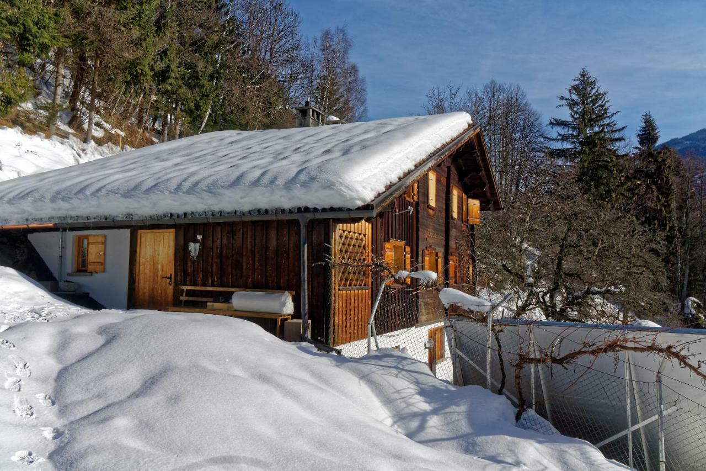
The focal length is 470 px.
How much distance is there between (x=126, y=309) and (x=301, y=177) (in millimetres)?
4916

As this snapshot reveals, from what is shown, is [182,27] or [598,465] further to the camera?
[182,27]

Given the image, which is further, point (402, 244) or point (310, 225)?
point (402, 244)

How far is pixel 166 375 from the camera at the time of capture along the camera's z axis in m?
3.68

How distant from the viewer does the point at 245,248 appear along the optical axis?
8305 mm

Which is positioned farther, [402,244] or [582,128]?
[582,128]

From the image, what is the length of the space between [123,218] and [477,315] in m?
6.31

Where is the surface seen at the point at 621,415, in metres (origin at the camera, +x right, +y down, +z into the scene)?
(2.81, 1.88, 4.89)

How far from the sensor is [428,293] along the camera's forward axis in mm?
11820

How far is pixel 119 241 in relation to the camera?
9.55 m

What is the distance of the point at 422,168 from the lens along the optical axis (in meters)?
8.50

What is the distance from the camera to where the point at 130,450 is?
9.20 ft

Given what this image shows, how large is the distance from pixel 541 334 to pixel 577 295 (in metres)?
4.74

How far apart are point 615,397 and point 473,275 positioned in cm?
1151

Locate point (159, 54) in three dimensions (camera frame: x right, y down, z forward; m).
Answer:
(-9.95, -9.26, 24.00)

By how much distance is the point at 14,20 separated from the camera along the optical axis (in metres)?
15.1

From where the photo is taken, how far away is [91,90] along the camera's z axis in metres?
19.9

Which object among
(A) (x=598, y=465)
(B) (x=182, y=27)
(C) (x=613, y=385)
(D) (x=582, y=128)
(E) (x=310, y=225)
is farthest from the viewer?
(D) (x=582, y=128)

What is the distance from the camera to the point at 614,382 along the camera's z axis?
4914mm

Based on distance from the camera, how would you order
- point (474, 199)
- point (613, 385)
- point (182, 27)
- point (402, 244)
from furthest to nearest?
point (182, 27), point (474, 199), point (402, 244), point (613, 385)

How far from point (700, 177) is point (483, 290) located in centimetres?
2298

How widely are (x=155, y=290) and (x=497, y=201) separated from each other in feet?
41.0

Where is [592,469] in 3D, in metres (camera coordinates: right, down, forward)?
(1.94, 1.89, 3.79)
